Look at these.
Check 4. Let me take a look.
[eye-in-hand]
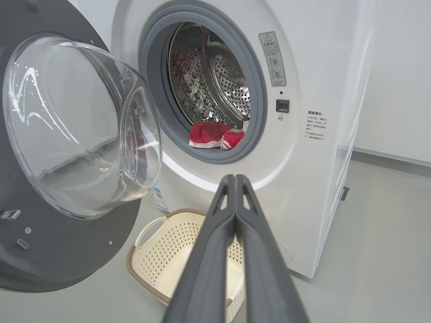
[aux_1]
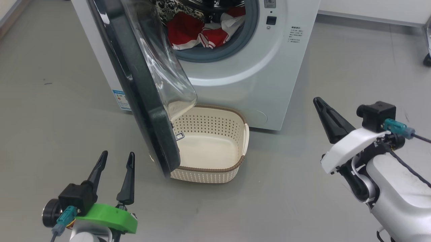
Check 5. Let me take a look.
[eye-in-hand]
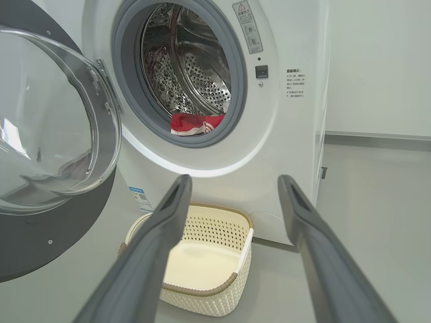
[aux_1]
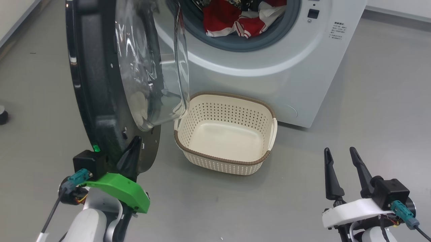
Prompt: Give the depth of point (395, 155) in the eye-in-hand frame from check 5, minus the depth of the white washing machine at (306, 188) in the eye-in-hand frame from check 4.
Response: 0.449 meters

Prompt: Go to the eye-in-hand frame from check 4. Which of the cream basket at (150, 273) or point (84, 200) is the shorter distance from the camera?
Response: point (84, 200)

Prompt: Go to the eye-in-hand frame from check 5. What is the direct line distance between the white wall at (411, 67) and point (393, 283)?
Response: 0.684 meters

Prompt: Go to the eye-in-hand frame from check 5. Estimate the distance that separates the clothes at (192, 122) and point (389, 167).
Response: 0.741 meters

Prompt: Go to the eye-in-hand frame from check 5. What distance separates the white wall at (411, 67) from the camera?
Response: 0.697 meters

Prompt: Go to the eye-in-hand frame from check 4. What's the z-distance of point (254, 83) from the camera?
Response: 0.367 meters

